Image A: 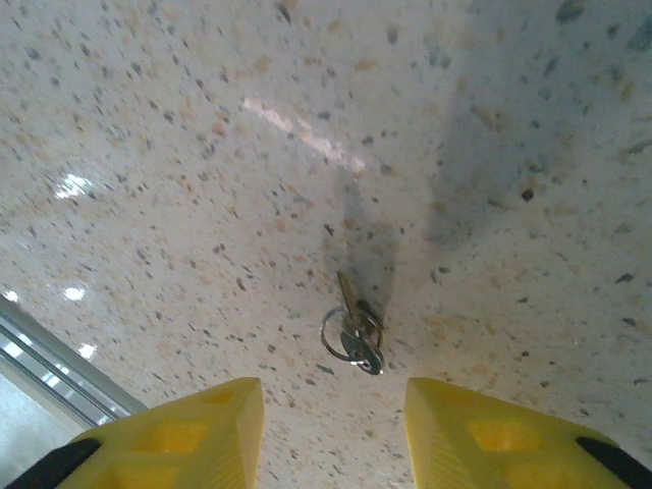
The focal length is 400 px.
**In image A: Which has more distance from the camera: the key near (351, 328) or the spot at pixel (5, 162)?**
That's the spot at pixel (5, 162).

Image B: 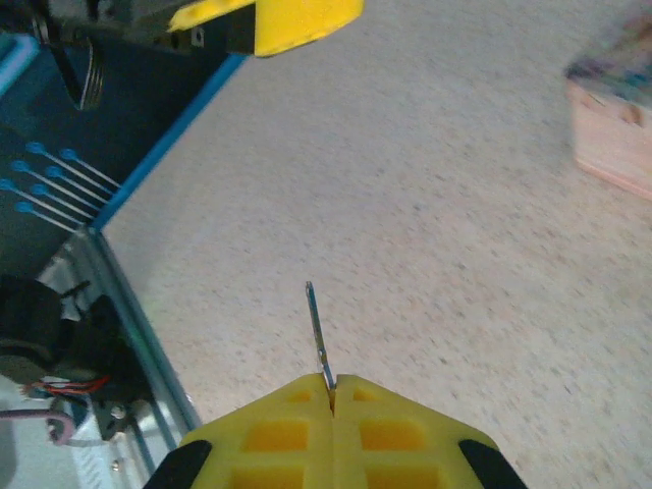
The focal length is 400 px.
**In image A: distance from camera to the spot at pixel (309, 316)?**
The spot at pixel (309, 316) sits about 106 millimeters away.

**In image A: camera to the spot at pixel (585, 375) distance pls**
Maybe 80 millimeters.

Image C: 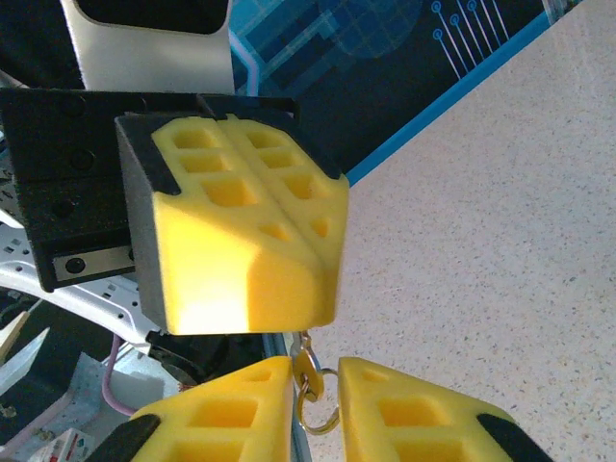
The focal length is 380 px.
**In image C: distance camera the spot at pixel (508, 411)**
It's about 294 millimeters away.

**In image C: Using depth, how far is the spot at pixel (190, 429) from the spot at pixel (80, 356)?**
Looks like 617 millimeters.

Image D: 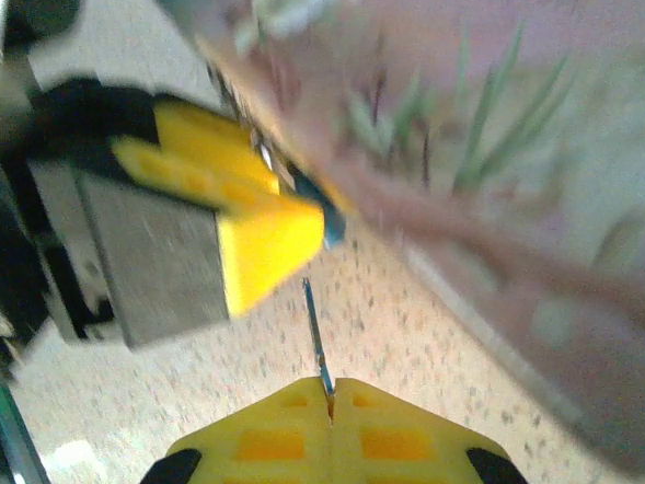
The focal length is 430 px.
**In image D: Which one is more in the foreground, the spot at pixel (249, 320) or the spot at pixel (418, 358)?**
The spot at pixel (418, 358), by the look of it.

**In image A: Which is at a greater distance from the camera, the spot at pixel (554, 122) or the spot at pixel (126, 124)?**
The spot at pixel (126, 124) is further away.

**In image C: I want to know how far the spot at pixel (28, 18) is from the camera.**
It's 145 millimeters away.

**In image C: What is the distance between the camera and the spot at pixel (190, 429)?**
60 millimeters or so.

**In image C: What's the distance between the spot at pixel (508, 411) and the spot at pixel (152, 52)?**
Roughly 335 millimeters.

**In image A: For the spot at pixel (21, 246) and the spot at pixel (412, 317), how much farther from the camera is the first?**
Something like 69 millimeters.

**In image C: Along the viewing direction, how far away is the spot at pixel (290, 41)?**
Estimated at 626 millimeters.

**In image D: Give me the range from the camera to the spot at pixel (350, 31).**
Its depth is about 100 millimeters.

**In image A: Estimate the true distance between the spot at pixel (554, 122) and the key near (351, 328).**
About 62 millimeters.

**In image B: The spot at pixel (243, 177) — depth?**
Depth: 513 millimeters.

